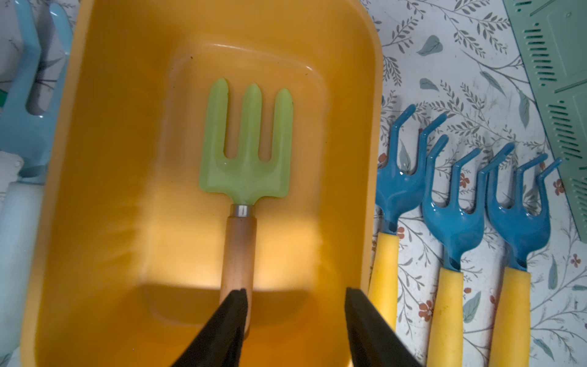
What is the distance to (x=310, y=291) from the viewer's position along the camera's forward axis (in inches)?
6.90

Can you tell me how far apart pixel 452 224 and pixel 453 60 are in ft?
0.524

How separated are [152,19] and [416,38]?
23.4 centimetres

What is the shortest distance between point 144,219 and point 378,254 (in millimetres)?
191

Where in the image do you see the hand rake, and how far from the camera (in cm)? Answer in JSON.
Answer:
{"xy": [247, 165], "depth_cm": 16.5}

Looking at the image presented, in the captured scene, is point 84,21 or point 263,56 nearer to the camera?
point 84,21

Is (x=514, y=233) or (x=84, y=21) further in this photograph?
(x=514, y=233)

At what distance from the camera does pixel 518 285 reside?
7.79 inches

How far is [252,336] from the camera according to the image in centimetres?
16.2

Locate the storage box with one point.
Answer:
(95, 159)

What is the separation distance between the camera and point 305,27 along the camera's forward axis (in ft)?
0.499

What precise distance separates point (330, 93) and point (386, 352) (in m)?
0.174

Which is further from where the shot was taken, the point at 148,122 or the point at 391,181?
the point at 391,181

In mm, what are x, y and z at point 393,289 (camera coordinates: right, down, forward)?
(86, 85, 177)

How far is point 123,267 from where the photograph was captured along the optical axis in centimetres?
14.3

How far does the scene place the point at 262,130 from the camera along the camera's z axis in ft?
0.574

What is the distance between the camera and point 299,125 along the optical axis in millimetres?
181

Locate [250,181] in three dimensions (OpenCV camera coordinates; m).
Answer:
(-0.034, -0.002, 0.165)

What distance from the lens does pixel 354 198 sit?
13.8cm
